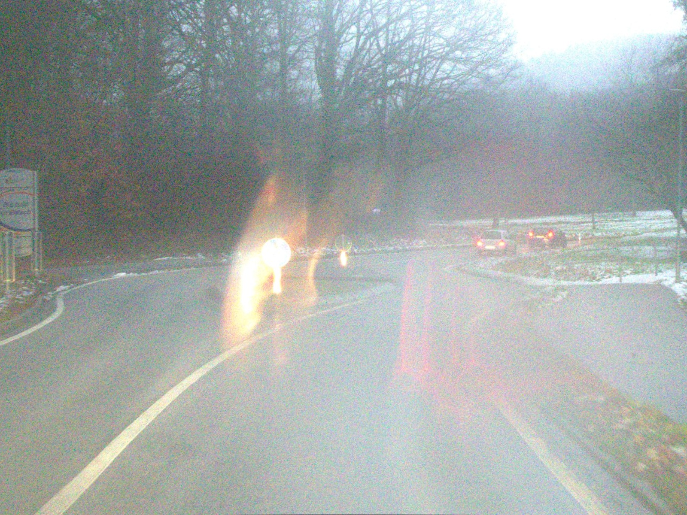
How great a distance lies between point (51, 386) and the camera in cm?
1445

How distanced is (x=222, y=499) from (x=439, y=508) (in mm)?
1218

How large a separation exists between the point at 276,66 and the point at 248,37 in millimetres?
2913

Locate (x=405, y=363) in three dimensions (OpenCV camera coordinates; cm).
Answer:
(72, 122, 1717)

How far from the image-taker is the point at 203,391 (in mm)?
14165

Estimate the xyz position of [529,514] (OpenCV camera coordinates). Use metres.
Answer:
(1.01, 1.38, 7.95)

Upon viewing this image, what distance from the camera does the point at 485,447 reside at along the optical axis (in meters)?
10.3

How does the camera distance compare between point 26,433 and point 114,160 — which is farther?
point 114,160

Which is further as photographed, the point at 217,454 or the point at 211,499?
the point at 217,454

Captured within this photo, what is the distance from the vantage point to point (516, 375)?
15.7m

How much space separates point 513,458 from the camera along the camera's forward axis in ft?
32.3

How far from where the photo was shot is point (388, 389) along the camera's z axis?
14108 mm

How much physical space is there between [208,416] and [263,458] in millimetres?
2210

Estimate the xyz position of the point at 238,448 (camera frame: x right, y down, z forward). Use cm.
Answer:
(-71, 130, 1003)

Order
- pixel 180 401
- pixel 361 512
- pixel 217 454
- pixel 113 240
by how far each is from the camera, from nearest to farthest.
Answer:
pixel 361 512 < pixel 217 454 < pixel 180 401 < pixel 113 240

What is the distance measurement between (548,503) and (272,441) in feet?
8.67

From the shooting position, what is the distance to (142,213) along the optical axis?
61153mm

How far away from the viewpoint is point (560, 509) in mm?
8056

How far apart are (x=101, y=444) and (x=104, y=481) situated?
0.97 meters

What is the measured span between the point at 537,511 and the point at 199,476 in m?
2.25

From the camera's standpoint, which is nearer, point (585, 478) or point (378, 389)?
point (585, 478)

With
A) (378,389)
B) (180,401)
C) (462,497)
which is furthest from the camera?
(378,389)

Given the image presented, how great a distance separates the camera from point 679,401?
1091cm
